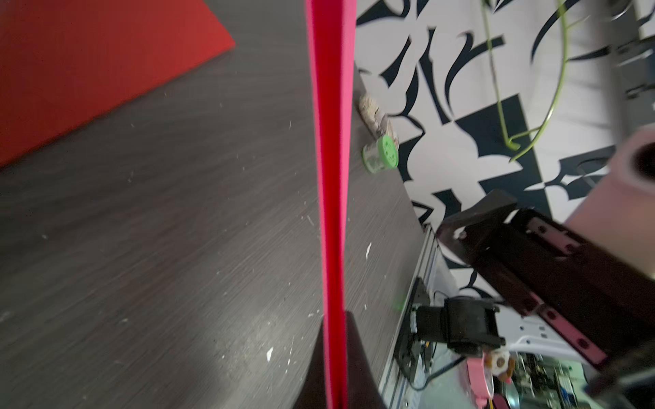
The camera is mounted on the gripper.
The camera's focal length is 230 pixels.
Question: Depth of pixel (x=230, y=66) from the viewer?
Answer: 28.4 centimeters

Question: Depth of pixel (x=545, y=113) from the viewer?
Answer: 50.3 centimeters

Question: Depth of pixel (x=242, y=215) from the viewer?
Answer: 25.0 centimeters

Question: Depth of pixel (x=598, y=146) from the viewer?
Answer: 48.0 centimeters

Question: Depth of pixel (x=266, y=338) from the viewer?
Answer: 23.9 centimeters

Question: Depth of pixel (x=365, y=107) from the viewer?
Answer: 52.0 centimeters

